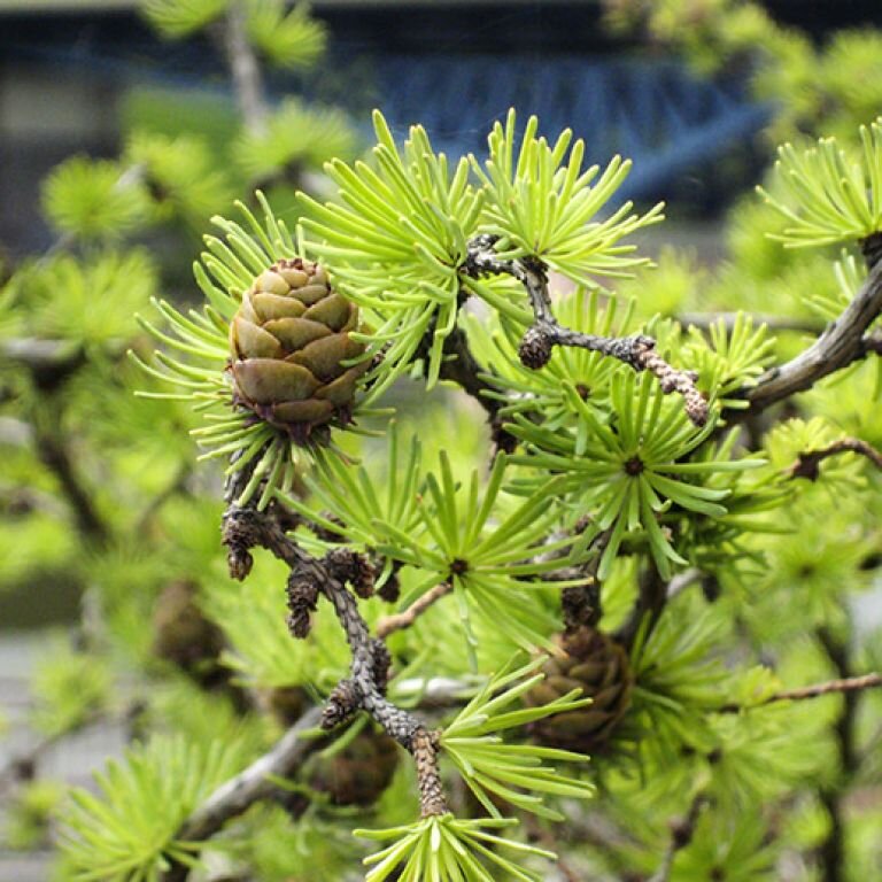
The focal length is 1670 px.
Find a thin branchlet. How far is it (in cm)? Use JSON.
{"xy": [351, 625], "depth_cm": 24.9}
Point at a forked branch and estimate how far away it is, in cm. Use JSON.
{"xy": [567, 337], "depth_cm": 24.3}
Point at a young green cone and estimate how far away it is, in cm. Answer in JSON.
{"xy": [296, 349], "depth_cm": 24.7}
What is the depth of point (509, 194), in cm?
24.9
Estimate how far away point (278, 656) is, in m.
0.34
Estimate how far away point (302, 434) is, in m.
0.25
